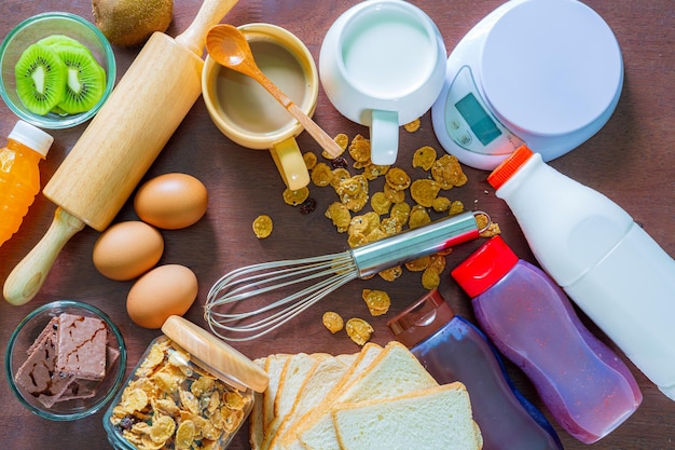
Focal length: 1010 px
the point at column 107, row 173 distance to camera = 73.4 centimeters.
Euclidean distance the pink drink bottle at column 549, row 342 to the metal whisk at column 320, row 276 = 18.0 centimeters.
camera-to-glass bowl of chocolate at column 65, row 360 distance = 72.9 centimeters.
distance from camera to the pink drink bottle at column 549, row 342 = 75.9 centimeters.
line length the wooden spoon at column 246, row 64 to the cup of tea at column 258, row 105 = 4.0 centimeters.
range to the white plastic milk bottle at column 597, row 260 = 72.8 centimeters.
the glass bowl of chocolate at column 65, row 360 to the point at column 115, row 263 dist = 7.9 centimeters.
